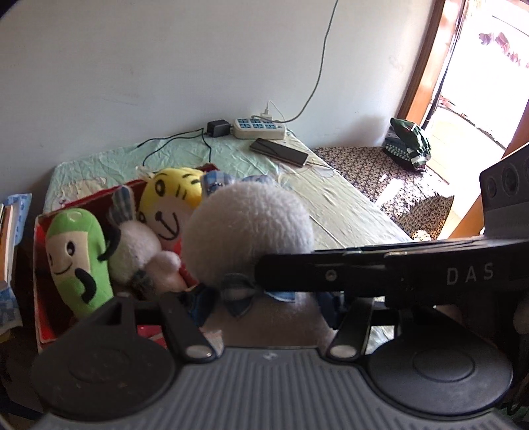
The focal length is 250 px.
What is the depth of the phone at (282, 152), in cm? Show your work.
True span ≈ 16.8 cm
Endpoints: (252, 142), (305, 161)
Span in the image = √((305 - 252)² + (161 - 142)²) = 56 px
Distance from the camera = focal length × true span / span in the image = 250 × 16.8 / 56 = 75.0 cm
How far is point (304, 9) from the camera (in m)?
0.611
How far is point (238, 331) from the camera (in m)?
0.111
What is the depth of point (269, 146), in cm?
72.0
